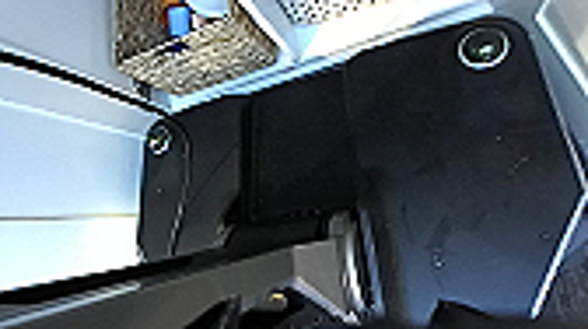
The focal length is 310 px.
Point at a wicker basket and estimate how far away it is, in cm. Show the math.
Pixel: (229, 50)
Endpoints: (117, 47), (274, 47)
Size in pixels = 274 - 117 = 157 px
True size ≈ 36.2 cm
Distance from the camera = focal length × true size / size in pixels = 310 × 36.2 / 157 = 71.5 cm
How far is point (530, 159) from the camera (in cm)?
34.3
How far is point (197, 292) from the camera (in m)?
0.150
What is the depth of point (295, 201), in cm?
48.1
